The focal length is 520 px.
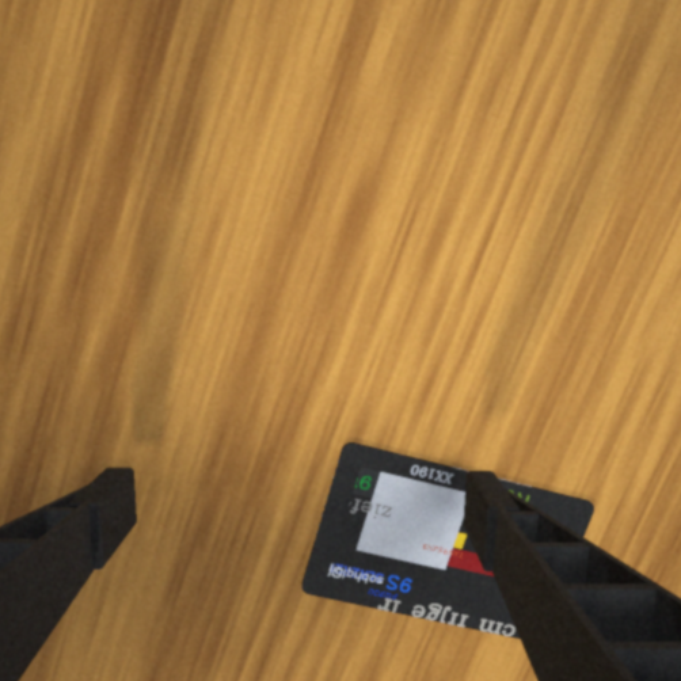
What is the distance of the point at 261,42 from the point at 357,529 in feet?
0.475

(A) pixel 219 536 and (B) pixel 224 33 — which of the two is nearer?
(B) pixel 224 33

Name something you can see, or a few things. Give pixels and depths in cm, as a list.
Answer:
- card (414, 540): 16.8 cm

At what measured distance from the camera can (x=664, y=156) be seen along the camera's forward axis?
0.490ft

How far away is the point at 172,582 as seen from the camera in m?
0.167

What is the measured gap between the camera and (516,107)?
0.476 ft

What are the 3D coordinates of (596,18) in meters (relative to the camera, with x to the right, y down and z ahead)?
(0.070, -0.088, 0.142)

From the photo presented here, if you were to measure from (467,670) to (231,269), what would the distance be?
0.157m

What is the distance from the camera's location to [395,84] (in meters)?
0.143

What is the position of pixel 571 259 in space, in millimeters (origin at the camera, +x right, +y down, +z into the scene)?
(69, -24, 154)

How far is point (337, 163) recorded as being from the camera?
146mm

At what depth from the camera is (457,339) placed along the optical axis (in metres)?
0.157

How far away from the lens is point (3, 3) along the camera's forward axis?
135 millimetres

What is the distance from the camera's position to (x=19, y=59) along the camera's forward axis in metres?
0.138

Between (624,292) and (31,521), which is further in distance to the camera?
(624,292)

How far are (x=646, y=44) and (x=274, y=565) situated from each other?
0.621 ft

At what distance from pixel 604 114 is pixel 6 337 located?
0.182 meters
